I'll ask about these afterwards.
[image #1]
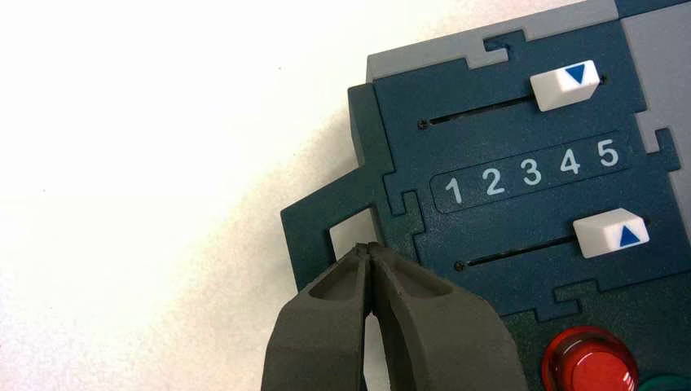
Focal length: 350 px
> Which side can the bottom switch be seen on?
right
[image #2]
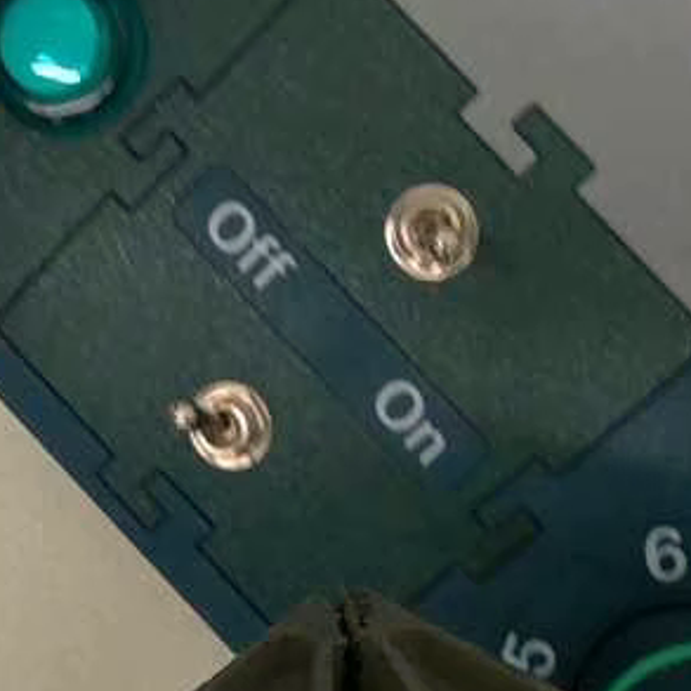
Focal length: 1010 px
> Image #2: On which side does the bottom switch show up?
left
